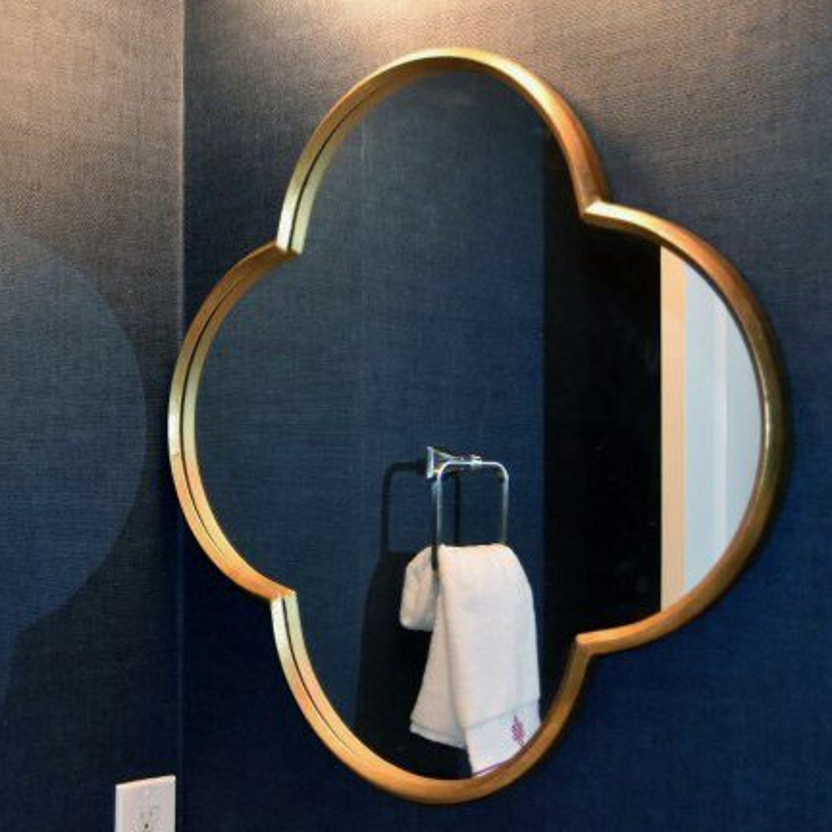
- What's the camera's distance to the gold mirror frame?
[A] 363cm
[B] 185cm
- B
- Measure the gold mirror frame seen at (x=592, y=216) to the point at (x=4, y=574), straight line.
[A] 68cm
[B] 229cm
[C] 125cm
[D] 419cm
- A
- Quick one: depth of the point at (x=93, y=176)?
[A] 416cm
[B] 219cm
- B
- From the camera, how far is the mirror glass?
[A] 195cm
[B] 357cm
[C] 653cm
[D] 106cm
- A
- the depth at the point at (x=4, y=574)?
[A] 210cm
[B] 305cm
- A
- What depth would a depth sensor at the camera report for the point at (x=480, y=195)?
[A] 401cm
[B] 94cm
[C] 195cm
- C
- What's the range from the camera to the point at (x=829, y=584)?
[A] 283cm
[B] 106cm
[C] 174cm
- C
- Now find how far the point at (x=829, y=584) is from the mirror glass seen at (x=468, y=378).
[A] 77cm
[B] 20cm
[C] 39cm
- C
